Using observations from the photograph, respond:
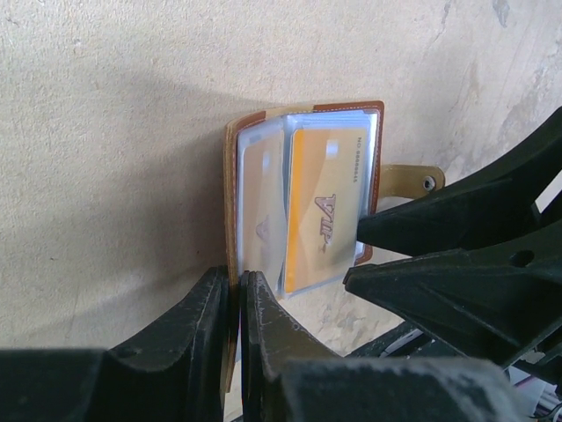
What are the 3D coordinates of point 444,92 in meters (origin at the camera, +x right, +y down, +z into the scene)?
(0.118, -0.086, 0.281)

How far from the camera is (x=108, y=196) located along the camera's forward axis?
0.142 m

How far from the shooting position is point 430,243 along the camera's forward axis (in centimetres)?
22.8

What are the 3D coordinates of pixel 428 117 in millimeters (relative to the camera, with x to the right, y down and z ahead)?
(104, -66, 275)

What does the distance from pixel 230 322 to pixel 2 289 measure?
81 millimetres

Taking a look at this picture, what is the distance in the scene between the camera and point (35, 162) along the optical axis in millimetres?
123

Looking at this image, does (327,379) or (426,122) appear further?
(426,122)

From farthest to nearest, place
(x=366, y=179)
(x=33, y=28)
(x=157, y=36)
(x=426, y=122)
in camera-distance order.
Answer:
(x=426, y=122)
(x=366, y=179)
(x=157, y=36)
(x=33, y=28)

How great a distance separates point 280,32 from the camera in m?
0.177

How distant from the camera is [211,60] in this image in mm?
158

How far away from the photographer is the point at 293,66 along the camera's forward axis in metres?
0.186

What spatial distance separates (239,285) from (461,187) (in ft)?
0.462

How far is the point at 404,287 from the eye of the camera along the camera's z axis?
0.613 ft

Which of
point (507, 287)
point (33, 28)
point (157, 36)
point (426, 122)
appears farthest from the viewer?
point (426, 122)

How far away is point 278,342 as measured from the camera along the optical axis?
3.01 inches

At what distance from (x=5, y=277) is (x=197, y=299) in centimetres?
7.6

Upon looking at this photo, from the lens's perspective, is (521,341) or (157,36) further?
(521,341)

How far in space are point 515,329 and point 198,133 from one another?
0.166 meters

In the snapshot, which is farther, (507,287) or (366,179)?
(366,179)

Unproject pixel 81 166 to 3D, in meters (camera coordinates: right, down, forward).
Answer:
(-0.073, -0.016, 0.133)

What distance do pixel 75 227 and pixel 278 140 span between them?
0.093 metres

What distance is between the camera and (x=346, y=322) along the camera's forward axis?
10.53 inches

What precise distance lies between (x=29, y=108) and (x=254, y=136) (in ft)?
0.273
